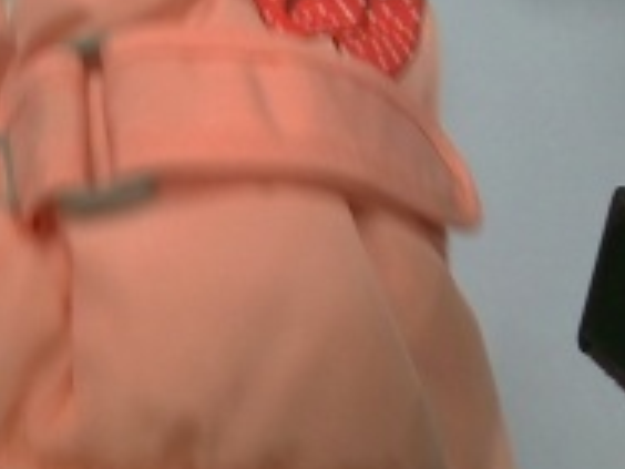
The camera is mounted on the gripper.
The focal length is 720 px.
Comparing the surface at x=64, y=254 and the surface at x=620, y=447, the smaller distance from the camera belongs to the surface at x=64, y=254.
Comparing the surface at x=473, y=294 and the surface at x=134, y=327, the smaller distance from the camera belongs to the surface at x=134, y=327.
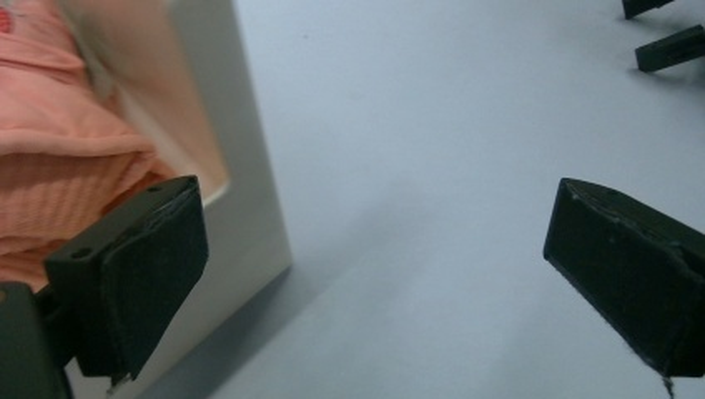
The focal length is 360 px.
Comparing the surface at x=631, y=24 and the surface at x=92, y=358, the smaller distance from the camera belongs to the surface at x=92, y=358.
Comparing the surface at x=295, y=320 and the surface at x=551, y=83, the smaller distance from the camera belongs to the surface at x=295, y=320.
